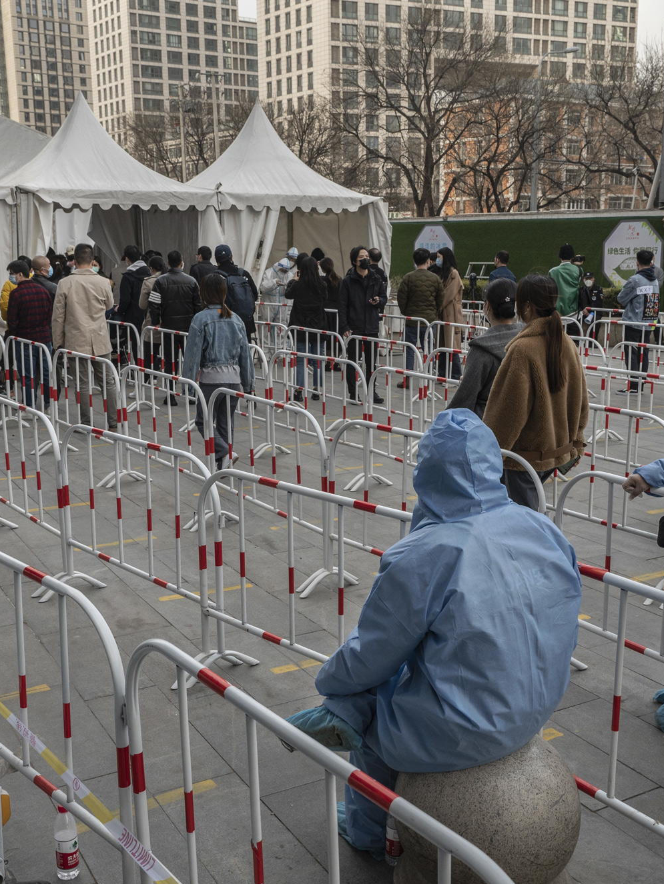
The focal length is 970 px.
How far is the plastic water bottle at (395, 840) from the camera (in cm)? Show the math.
Opposite edges: (393, 817), (393, 865)
Real span ≈ 17.2 cm
Span in the image = 865 - 817 = 48 px
Depth = focal length * real span / span in the image = 970 * 17.2 / 48 = 347.6 cm
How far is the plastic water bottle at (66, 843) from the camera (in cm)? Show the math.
Opposite edges: (63, 806), (69, 880)
Real span ≈ 26.0 cm
Span in the image = sqrt((69 - 63)^2 + (880 - 806)^2) = 74 px
Depth = focal length * real span / span in the image = 970 * 26.0 / 74 = 340.8 cm
